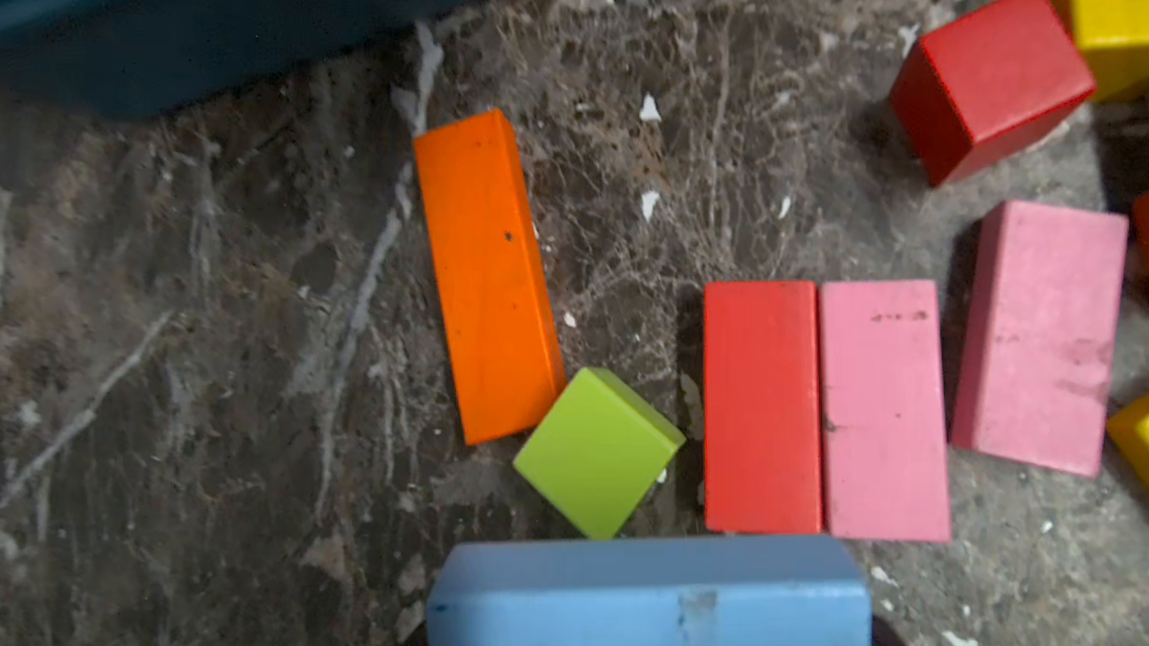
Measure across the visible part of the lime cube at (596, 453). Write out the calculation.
Real span ≈ 3.0 cm
Opposite edges: (546, 414), (647, 492)
Span in the image = √((647 - 546)² + (492 - 414)²) = 128 px
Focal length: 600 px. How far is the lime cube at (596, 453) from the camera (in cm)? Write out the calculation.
Distance from the camera = focal length × real span / span in the image = 600 × 3.0 / 128 = 14.1 cm
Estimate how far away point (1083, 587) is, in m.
0.150
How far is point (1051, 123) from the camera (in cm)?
14.9
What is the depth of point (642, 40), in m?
0.190
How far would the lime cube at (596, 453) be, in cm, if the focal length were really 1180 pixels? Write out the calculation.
Distance from the camera = focal length × real span / span in the image = 1180 × 3.0 / 128 = 27.7 cm
